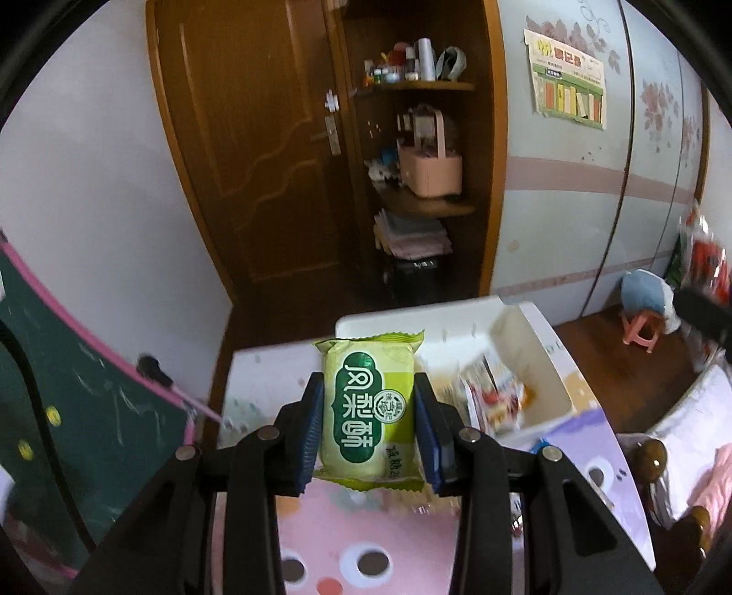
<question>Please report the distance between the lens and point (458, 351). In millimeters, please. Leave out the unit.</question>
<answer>484</answer>
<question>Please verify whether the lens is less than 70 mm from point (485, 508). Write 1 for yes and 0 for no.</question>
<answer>1</answer>
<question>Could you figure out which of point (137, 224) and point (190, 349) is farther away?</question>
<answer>point (190, 349)</answer>
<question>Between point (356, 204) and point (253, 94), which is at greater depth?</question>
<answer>point (356, 204)</answer>
